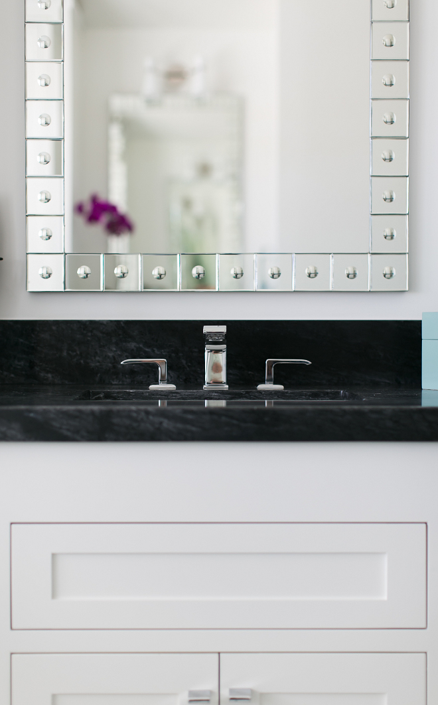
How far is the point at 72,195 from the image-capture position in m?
1.35

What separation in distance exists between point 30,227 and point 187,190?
41cm

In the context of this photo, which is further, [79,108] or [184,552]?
[79,108]

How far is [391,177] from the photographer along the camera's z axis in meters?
1.36

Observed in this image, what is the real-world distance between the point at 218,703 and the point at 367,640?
0.27 meters

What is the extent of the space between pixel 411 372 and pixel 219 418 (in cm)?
70

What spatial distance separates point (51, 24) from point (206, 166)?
534 mm

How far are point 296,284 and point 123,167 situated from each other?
0.53m

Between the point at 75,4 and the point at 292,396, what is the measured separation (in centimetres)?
113

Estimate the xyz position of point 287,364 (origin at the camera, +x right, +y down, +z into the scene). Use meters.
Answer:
(0.17, 0.03, 1.34)

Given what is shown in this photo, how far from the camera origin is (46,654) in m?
0.86

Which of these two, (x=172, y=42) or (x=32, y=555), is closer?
(x=32, y=555)

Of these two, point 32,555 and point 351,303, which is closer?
point 32,555

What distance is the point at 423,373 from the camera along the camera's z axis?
1.16m

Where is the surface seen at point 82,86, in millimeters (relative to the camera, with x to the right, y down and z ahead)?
(-345, -674, 1334)

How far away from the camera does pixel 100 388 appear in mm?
1245

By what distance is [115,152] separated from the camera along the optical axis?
1334 millimetres

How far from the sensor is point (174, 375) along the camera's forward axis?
4.39 ft

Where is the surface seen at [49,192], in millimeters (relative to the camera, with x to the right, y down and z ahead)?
(-433, -410, 1346)

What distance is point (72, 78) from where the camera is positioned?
4.39 feet

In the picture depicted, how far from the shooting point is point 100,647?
33.9 inches
